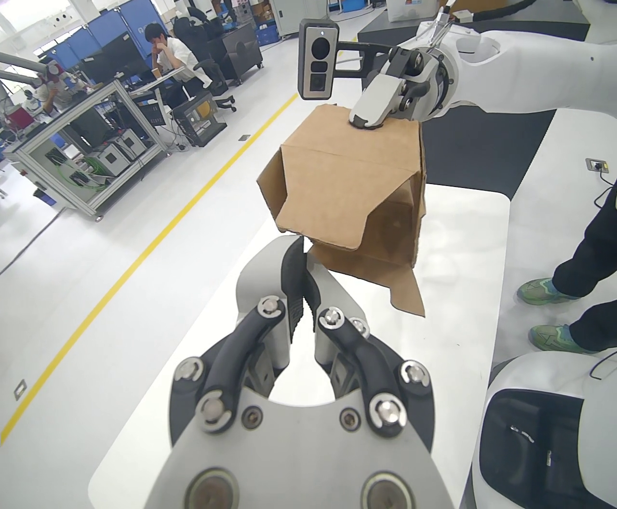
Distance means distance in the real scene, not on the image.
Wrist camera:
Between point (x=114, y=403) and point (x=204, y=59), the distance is 13 feet.
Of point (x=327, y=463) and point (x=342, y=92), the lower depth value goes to point (x=327, y=463).
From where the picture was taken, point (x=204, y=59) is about 9 feet away.
